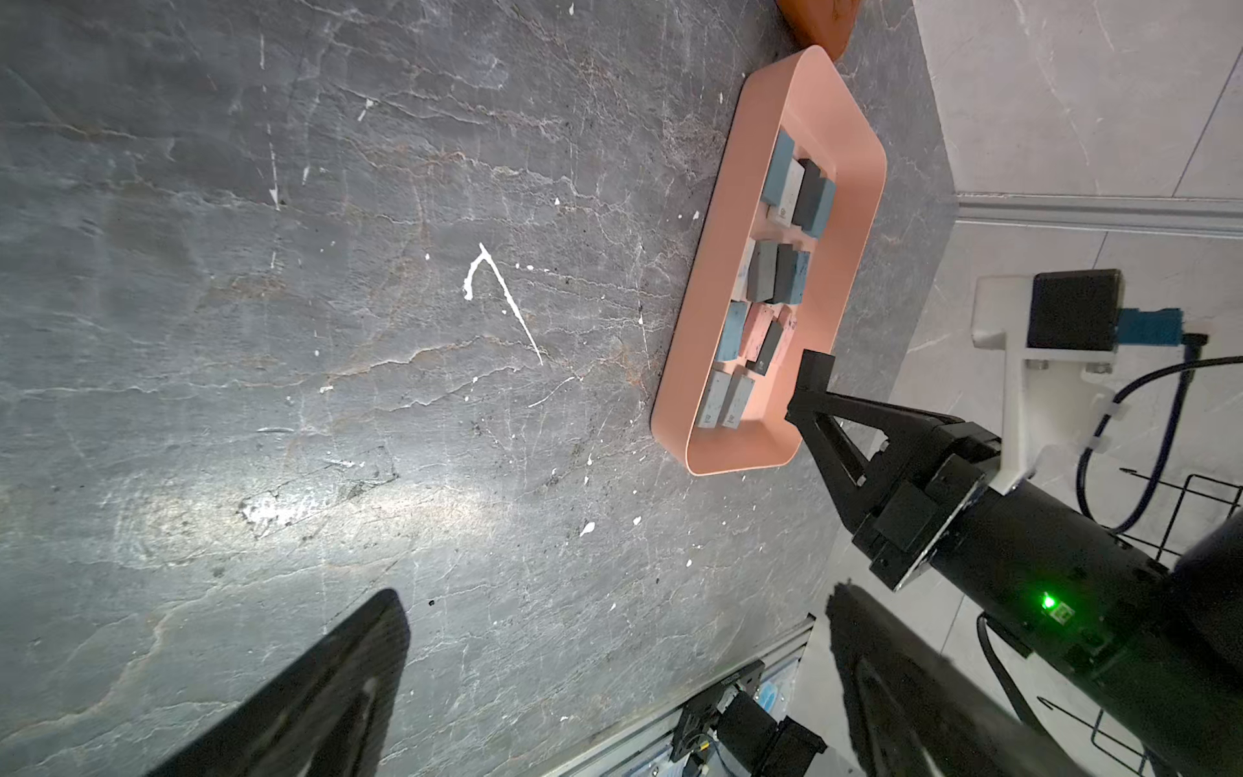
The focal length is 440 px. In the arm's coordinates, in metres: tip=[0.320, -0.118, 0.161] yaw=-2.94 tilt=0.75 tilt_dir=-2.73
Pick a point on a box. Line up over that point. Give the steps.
Box: at (739, 458)
Going straight down, the gripper lands at: (402, 409)
Error right in the image: about 0.235 m
Error up in the image: about -0.098 m
Image right, in the arm's axes = (cos(yaw), sin(yaw)) = (cos(-2.94), sin(-2.94)) = (-0.980, -0.200)
Image up, in the arm's axes = (-sin(yaw), cos(yaw)) = (0.200, -0.980)
Move = error right * image right + error up * image up = 0.235 * (-0.980, -0.200) + (-0.098) * (0.200, -0.980) = (-0.250, 0.049) m
New position = tip + move = (0.320, -0.118) + (-0.250, 0.049) = (0.070, -0.069) m
Distance to move = sqrt((-0.250)^2 + 0.049^2) = 0.255 m
Lined up before the move (within 0.02 m)? 0.255 >= 0.02, so no
